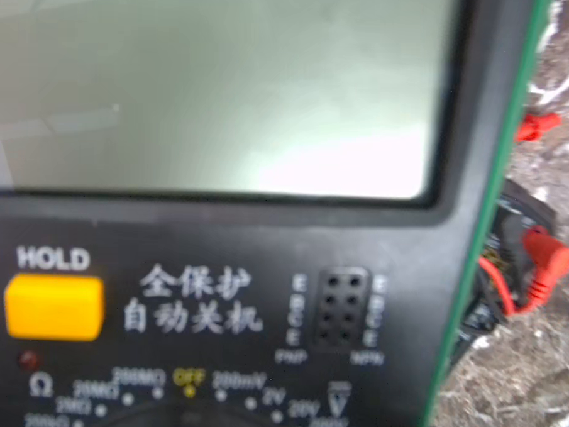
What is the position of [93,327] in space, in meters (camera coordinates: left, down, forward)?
(0.024, 0.014, 0.051)

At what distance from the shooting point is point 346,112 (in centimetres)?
5.1

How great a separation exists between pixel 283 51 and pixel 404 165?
0.063 feet

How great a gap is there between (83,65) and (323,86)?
1.08 inches

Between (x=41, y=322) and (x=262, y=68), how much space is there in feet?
0.13

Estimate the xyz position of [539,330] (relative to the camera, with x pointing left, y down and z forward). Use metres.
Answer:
(-0.132, 0.058, 0.274)

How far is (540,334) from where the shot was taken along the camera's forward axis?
0.28m

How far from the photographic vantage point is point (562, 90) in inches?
9.61

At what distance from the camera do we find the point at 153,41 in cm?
4.5

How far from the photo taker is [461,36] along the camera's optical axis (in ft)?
0.17

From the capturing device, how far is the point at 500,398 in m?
0.28

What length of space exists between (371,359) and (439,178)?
24 millimetres

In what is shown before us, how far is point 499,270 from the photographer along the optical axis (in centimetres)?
20.1

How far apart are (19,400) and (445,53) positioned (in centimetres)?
6.8

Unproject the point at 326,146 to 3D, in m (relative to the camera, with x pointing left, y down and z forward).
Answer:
(-0.004, -0.007, 0.051)

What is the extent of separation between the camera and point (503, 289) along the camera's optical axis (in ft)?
0.65

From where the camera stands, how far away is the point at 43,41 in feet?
0.14
